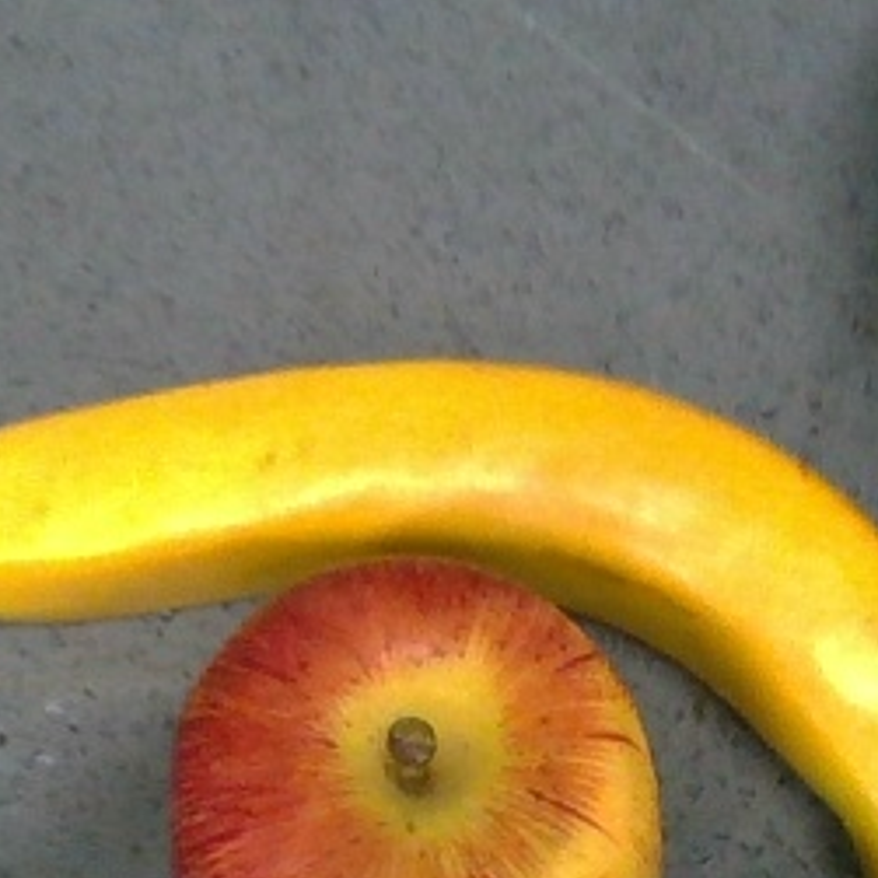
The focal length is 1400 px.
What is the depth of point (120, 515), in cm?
23.3
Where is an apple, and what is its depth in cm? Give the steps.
Location: (414, 830)
Edge pixels: (173, 825), (659, 825)
Apparent span = 659 − 173 = 486 px
Real span ≈ 6.1 cm
Depth = focal length × real span / apparent span = 1400 × 6.1 / 486 = 17.6 cm
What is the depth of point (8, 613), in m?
0.246
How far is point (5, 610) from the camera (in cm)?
24.4
